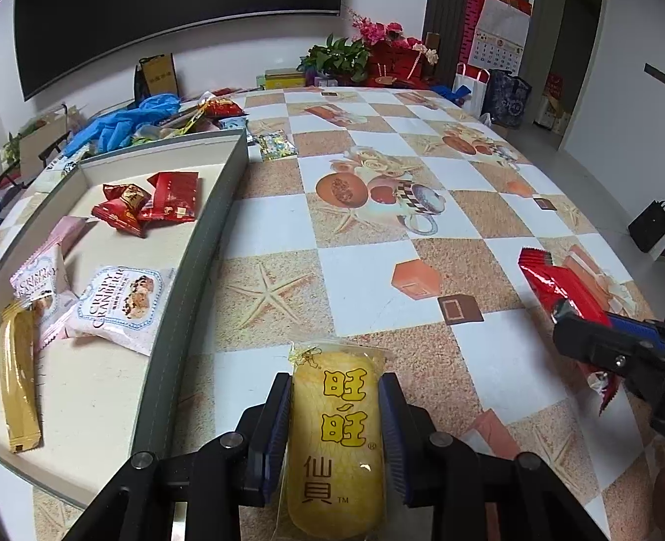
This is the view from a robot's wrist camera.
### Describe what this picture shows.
Black robot grippers hold wrapped snacks over a table with a patterned checkered cloth, beside a tray holding more packaged snacks.

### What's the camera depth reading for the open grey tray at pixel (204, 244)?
163 millimeters

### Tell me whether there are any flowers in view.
Yes, there are.

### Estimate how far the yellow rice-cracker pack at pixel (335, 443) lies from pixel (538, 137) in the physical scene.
3322 millimeters

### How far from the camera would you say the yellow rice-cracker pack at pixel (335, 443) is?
93 millimeters

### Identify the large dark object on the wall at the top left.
It is a flat black screen that looks like a television.

